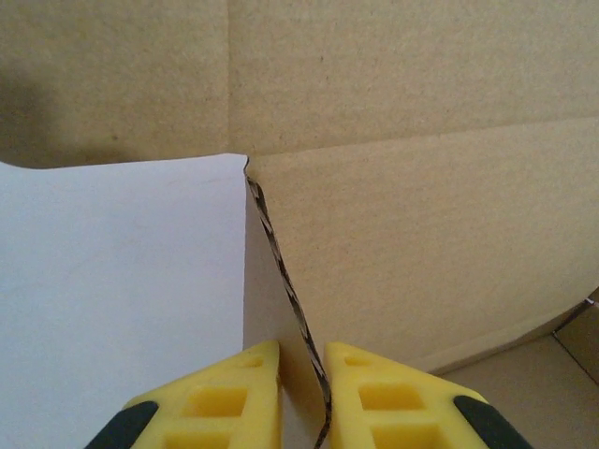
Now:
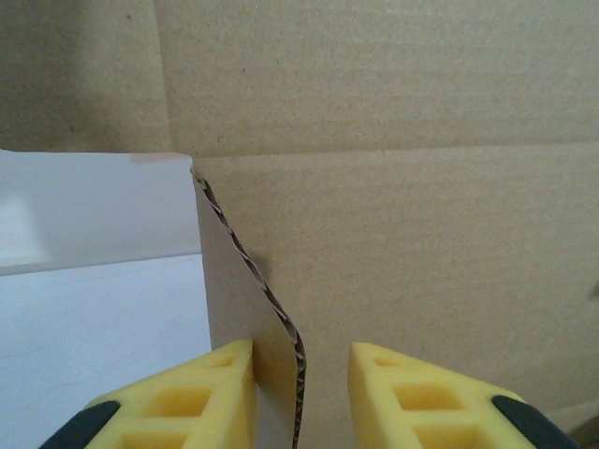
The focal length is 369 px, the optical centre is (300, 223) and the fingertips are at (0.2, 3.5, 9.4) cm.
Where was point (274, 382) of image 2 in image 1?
[298, 383]
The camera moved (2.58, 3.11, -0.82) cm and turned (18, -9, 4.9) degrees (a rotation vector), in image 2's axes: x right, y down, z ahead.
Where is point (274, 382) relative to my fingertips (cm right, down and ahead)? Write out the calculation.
Match in image 1: (298, 383)
Lens distortion: small
Corrected for the turn = (298, 383) rotated by (-18, 9, -4.9) degrees = (386, 550)
Shift in y = 550 - 382 = 168 px
Pixels from centre = 550 - 223 = 327 px
Depth = (focal length × move down - pixels from centre × move ahead) / shift = (369 × 3.11 - 327 × (-0.82)) / 168 = (1147.59 - (-268.14)) / 168 = 1415.73 / 168 = 8.4 cm
Right of the camera = (x - centre x) × depth / focal length = (274 - 300) × 8.4 / 369 = -0.6 cm
Down from the camera = (y - centre y) × depth / focal length = (382 - 223) × 8.4 / 369 = 3.6 cm
From the fingertips = (right, down, depth) - fingertips = (-0.6, 3.6, 8.4) - (0.2, 3.5, 9.4) = (-0.8, 0.1, -1.0) cm
If I closed now, would that point be between the fingertips? yes
